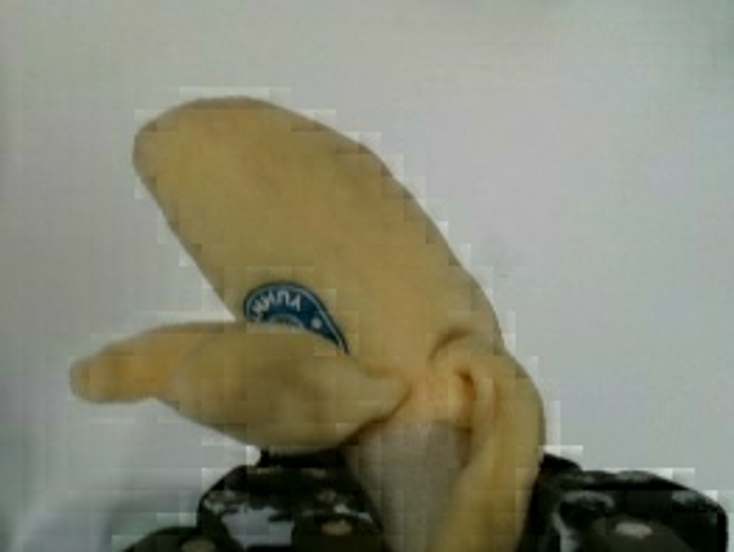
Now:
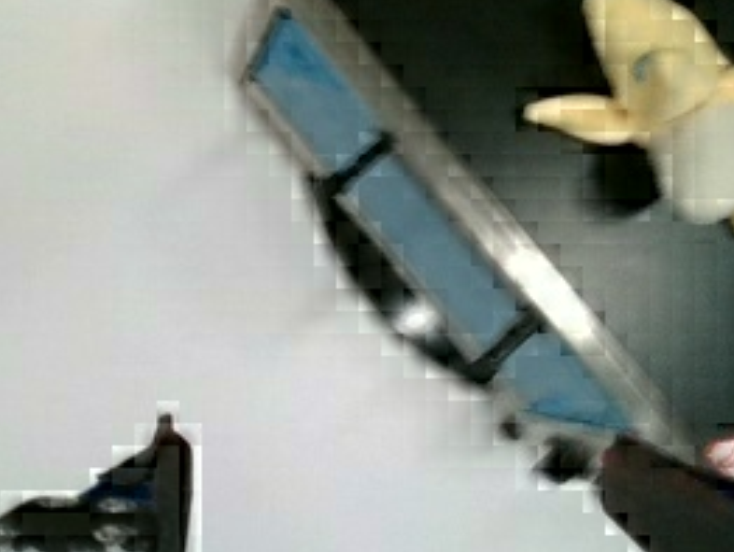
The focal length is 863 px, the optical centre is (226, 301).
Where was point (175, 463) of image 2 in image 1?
on the gripper
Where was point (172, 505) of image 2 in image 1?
on the gripper
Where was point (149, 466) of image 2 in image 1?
on the gripper
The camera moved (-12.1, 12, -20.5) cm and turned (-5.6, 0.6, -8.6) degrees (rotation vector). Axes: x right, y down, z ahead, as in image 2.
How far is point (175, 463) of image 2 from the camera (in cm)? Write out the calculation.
Match in image 1: it moves with the camera, so can't triangulate
Depth ~ 14.2 cm
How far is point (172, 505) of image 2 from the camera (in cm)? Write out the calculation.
Match in image 1: it moves with the camera, so can't triangulate
Depth ~ 12.5 cm
